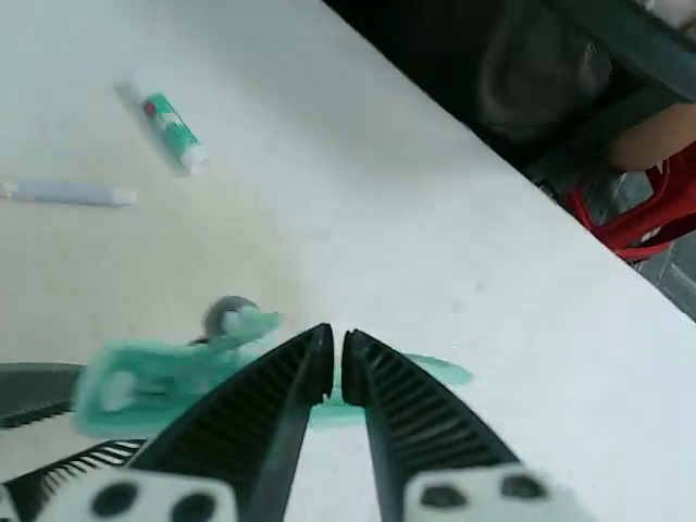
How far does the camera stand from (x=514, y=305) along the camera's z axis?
0.42 metres

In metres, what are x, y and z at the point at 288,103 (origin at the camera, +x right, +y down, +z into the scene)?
(-0.043, -0.123, 0.406)

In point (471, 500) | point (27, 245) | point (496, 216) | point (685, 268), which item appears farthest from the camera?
point (685, 268)

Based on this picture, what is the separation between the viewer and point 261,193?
1.244ft

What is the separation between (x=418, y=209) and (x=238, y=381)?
0.33 m

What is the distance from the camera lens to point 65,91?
352 mm

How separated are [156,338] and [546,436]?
0.31 metres

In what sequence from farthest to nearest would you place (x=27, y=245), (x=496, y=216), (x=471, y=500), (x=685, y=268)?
(x=685, y=268) → (x=496, y=216) → (x=27, y=245) → (x=471, y=500)

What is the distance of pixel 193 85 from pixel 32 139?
11.9 cm

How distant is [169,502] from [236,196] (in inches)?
12.42

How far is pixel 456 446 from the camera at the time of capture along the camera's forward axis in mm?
88

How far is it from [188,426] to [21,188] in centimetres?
30.0

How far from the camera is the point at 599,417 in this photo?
0.42m

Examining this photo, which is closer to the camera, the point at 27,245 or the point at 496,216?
the point at 27,245

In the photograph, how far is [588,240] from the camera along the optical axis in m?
0.46

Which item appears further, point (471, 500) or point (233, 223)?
point (233, 223)

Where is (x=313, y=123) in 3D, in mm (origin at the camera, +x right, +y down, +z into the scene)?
(-23, -107, 408)

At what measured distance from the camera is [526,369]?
1.339 feet

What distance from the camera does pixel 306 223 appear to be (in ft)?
1.26

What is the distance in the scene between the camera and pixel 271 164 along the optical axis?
1.273ft

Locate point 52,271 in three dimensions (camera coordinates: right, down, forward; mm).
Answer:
(-186, 12, 320)

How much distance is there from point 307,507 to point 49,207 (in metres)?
0.26
